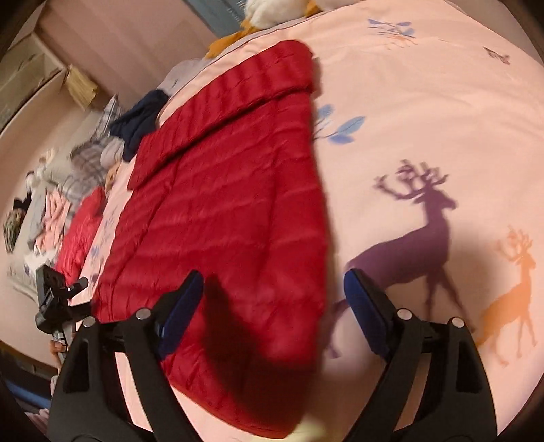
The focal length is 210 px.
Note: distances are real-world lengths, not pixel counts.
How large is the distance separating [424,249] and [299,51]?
0.978 ft

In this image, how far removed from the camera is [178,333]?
0.077 m

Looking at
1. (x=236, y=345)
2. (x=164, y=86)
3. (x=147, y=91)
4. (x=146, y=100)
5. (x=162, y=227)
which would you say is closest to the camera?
(x=236, y=345)

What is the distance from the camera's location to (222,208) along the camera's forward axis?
16.4 centimetres

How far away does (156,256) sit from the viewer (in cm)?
17.4

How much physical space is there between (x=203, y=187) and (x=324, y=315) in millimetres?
159

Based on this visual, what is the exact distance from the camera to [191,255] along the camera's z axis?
0.150m

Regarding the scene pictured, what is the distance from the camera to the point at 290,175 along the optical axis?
0.150 metres

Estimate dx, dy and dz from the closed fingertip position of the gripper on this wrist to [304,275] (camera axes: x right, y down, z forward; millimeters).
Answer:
(15, -6, -26)

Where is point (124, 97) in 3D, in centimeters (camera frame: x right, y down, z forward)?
(-121.4, -97.5, 119.3)

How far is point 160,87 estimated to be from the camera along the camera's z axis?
1.009 meters

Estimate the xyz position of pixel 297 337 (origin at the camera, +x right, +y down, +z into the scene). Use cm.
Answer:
(1.2, 5.9, 8.9)

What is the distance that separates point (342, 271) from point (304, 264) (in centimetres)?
2.6

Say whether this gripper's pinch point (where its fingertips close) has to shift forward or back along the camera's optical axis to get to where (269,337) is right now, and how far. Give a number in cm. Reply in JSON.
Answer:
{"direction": "back", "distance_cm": 3.5}

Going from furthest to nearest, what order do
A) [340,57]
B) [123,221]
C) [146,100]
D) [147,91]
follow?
1. [147,91]
2. [146,100]
3. [123,221]
4. [340,57]

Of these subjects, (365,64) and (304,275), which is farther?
(365,64)

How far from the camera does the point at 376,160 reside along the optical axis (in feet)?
0.448

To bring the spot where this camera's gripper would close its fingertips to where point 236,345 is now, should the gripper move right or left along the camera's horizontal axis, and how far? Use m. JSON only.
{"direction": "left", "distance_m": 0.021}

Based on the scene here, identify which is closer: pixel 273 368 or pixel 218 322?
pixel 273 368

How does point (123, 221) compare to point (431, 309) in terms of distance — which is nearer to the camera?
point (431, 309)

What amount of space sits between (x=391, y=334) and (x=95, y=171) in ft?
4.488

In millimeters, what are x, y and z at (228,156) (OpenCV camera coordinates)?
(-44, -61, 205)

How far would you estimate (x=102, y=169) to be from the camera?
2.932ft

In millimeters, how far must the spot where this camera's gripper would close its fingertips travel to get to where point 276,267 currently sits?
20

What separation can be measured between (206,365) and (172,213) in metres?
0.155

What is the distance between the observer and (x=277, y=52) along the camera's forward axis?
24.9 centimetres

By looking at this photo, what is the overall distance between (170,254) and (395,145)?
0.666 feet
